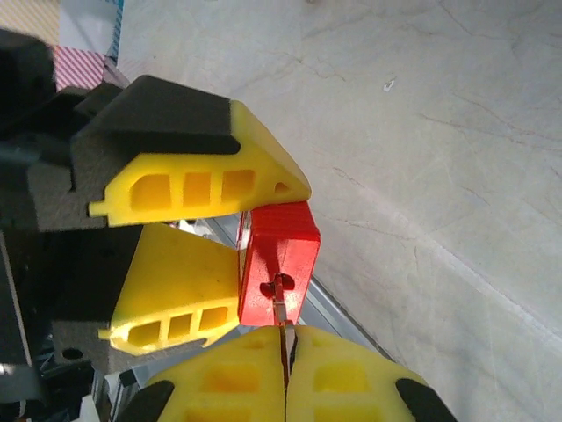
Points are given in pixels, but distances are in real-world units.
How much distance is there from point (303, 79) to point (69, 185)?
9.67 inches

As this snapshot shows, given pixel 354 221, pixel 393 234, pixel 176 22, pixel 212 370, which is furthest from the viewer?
pixel 176 22

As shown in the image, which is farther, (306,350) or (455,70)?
(455,70)

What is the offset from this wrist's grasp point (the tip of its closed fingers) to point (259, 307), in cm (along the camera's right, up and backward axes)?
(-0.7, 0.5, -1.6)

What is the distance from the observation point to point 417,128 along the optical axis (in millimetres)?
222

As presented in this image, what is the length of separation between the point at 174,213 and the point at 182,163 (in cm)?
1.4

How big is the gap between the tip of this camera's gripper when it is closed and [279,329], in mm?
9

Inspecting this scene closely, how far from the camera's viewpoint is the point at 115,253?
4.91 inches

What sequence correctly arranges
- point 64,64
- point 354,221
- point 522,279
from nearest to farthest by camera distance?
point 522,279
point 354,221
point 64,64

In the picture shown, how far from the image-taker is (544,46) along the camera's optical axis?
171mm

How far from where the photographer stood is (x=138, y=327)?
4.41 inches

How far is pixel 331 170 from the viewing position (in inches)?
10.88

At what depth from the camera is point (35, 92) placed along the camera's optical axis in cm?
9.1

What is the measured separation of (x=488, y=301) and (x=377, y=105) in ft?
0.471

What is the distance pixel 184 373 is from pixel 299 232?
48 millimetres

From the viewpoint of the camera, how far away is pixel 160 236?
137mm

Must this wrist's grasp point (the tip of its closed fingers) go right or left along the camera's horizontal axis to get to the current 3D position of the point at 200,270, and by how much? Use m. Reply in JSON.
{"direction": "left", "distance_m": 0.029}

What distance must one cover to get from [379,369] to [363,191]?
0.660 feet

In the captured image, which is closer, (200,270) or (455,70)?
(200,270)

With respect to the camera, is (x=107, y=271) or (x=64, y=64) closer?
(x=107, y=271)

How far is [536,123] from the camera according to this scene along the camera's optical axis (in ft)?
0.579

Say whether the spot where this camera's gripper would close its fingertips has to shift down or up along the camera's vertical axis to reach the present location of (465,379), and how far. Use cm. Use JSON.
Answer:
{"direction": "down", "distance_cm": 7.0}

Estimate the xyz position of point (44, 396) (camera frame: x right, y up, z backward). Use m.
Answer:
(-1.528, -1.213, -2.247)

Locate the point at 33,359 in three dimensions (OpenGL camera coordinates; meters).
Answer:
(-0.071, -0.043, -0.099)

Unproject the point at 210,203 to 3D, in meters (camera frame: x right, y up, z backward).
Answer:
(-0.019, 0.002, -0.097)

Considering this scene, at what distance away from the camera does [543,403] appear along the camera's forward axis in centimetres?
18.7

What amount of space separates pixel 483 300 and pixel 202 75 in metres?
0.357
